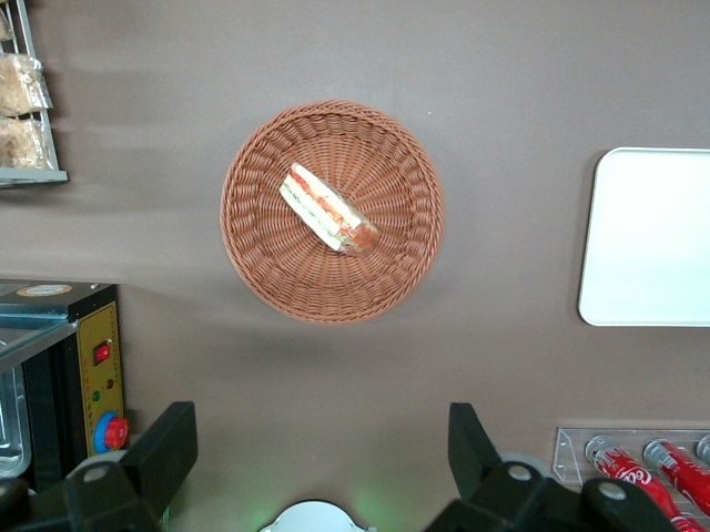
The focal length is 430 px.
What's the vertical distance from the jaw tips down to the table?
47.6 centimeters

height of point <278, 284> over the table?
2.8 centimeters

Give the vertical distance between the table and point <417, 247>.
4.1 centimeters

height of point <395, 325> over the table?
0.0 centimeters

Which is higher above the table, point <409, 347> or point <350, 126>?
point <350, 126>

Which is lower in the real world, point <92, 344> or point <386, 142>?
point <386, 142>

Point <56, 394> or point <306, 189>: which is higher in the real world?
point <56, 394>

